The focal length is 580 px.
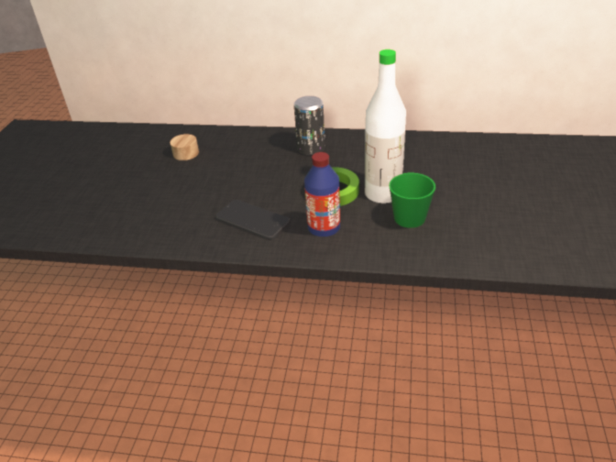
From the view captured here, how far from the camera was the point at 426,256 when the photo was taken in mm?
1043

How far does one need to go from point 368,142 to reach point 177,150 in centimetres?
47.7

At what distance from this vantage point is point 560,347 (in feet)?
5.841

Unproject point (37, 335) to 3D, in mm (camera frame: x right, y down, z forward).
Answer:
(-912, 350, 1947)

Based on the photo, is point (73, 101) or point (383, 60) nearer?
point (383, 60)

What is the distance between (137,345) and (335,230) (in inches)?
41.78

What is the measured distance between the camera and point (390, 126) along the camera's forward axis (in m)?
1.066

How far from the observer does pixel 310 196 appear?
105.5 centimetres

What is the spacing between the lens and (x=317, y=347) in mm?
1835

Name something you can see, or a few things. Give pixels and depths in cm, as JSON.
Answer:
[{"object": "cylinder", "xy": [184, 147], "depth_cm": 132.9}, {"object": "bottle", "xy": [322, 197], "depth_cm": 104.5}, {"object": "cup", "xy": [411, 207], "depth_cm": 106.7}, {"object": "can", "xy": [309, 125], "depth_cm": 127.9}]

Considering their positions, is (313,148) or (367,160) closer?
(367,160)

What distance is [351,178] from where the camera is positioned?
3.966 ft

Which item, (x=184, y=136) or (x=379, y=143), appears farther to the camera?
(x=184, y=136)

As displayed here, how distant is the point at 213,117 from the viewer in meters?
1.769

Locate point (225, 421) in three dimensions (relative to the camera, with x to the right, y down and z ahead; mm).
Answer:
(-234, 543, 1648)

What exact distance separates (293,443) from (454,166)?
868mm

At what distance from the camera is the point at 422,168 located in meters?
1.266

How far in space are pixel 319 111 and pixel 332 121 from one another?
45.1 cm
